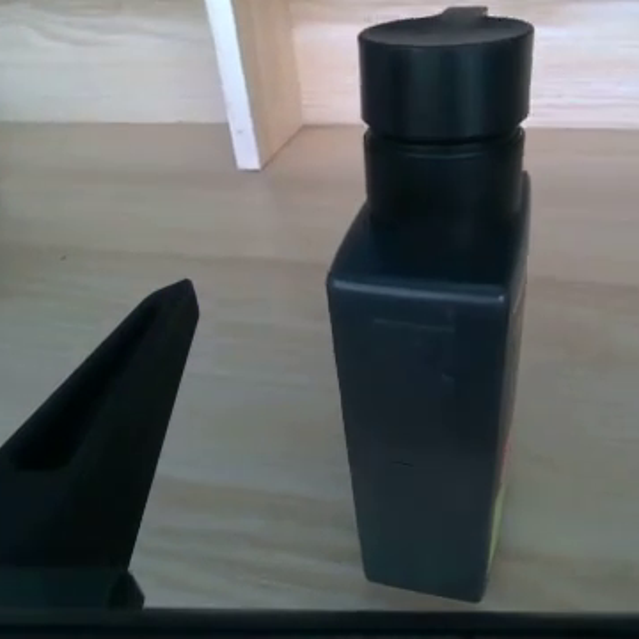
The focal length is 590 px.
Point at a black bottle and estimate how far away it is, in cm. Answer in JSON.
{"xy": [426, 272], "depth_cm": 10.4}
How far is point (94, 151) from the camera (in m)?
0.477
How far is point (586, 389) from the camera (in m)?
0.222
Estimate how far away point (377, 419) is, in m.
0.122
